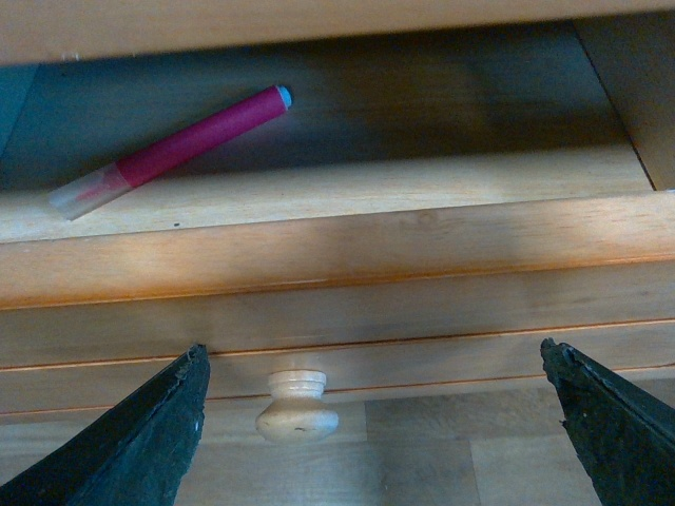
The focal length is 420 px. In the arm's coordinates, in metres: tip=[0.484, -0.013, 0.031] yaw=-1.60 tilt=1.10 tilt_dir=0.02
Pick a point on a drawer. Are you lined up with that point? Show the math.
Drawer: pixel (338, 254)
Going straight down, the gripper lands at: (371, 352)
Offset right in the picture ≈ -0.004 m
Offset up in the picture ≈ 0.006 m
Picture right, in the arm's axes = (cos(yaw), sin(yaw)) = (cos(-1.60), sin(-1.60)) = (-0.029, -1.000)
Picture up, in the arm's axes = (-sin(yaw), cos(yaw)) = (1.000, -0.029)
Move = offset right × picture right + offset up × picture up = -0.004 × (-0.029, -1.000) + 0.006 × (1.000, -0.029) = (0.006, 0.004) m
Goal = tip + move = (0.484, -0.013) + (0.006, 0.004) = (0.490, -0.009) m
Length of the move = √(0.006² + 0.004²) = 0.007 m
Lined up (within 0.02 m)? 0.007 < 0.02, so yes
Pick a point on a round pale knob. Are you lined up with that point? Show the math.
Round pale knob: pixel (297, 405)
Going straight down, the gripper lands at: (371, 352)
Offset right in the picture ≈ -0.020 m
Offset up in the picture ≈ -0.008 m
Picture right, in the arm's axes = (cos(yaw), sin(yaw)) = (cos(-1.60), sin(-1.60)) = (-0.029, -1.000)
Picture up, in the arm's axes = (-sin(yaw), cos(yaw)) = (1.000, -0.029)
Move = offset right × picture right + offset up × picture up = -0.020 × (-0.029, -1.000) + (-0.008) × (1.000, -0.029) = (-0.007, 0.020) m
Goal = tip + move = (0.484, -0.013) + (-0.007, 0.020) = (0.477, 0.007) m
Length of the move = √((-0.007)² + 0.020²) = 0.021 m
Lined up (within 0.02 m)? 0.021 ≥ 0.02, so no
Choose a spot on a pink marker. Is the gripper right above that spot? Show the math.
Pink marker: pixel (174, 151)
Going straight down, the gripper lands at: (371, 352)
Offset right in the picture ≈ -0.091 m
Offset up in the picture ≈ 0.117 m
Picture right, in the arm's axes = (cos(yaw), sin(yaw)) = (cos(-1.60), sin(-1.60)) = (-0.029, -1.000)
Picture up, in the arm's axes = (-sin(yaw), cos(yaw)) = (1.000, -0.029)
Move = offset right × picture right + offset up × picture up = -0.091 × (-0.029, -1.000) + 0.117 × (1.000, -0.029) = (0.120, 0.088) m
Goal = tip + move = (0.484, -0.013) + (0.120, 0.088) = (0.604, 0.075) m
Length of the move = √(0.120² + 0.088²) = 0.149 m
Lined up (within 0.02 m)? 0.149 ≥ 0.02, so no
